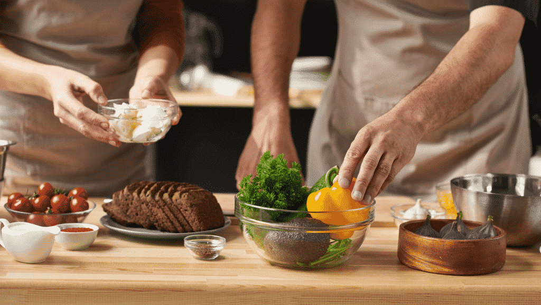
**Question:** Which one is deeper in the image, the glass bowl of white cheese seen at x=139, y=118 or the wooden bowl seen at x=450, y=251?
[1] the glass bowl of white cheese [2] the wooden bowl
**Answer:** 1

